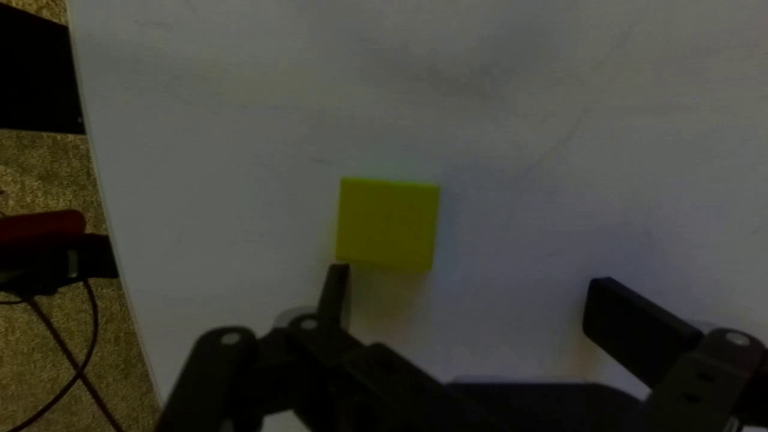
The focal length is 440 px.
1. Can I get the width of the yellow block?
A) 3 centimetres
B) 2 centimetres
A
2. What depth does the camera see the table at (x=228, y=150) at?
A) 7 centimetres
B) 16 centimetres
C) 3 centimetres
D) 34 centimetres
B
